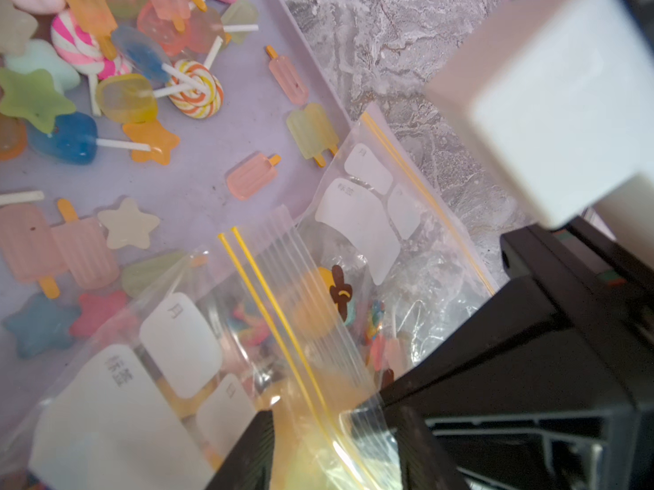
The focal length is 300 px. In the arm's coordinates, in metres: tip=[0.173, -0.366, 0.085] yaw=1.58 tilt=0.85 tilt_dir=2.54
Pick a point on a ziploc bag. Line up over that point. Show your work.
Ziploc bag: at (431, 292)
Going straight down, the gripper lands at: (261, 382)
Error right in the image ≈ 0.106 m
Error up in the image ≈ 0.046 m
Image right, in the arm's axes = (cos(yaw), sin(yaw)) = (cos(1.58), sin(1.58)) = (-0.009, 1.000)
Image up, in the arm's axes = (-sin(yaw), cos(yaw)) = (-1.000, -0.009)
Move = error right * image right + error up * image up = 0.106 * (-0.009, 1.000) + 0.046 * (-1.000, -0.009) = (-0.047, 0.106) m
Goal = tip + move = (0.173, -0.366) + (-0.047, 0.106) = (0.126, -0.260) m
Length of the move = sqrt((-0.047)^2 + 0.106^2) = 0.116 m
Lined up before the move (within 0.02 m)? 0.116 >= 0.02, so no
